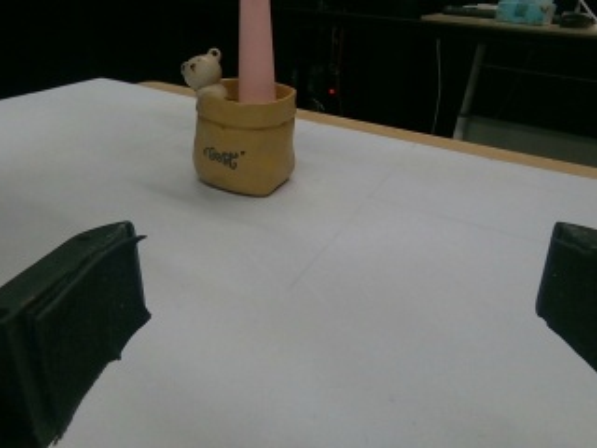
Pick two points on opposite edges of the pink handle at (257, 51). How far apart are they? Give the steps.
True size ~ 2.5 cm
Opposite edges: (239, 51), (273, 51)
Size in the image = 273 - 239 = 34 px
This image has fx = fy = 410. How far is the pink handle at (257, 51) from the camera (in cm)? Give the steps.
Depth = focal length * true size / size in the image = 410 * 2.5 / 34 = 30.1 cm
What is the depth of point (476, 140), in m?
1.65
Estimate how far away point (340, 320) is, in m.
0.22
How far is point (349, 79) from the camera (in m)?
1.88
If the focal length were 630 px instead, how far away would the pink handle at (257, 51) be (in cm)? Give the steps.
Depth = focal length * true size / size in the image = 630 * 2.5 / 34 = 46.3 cm
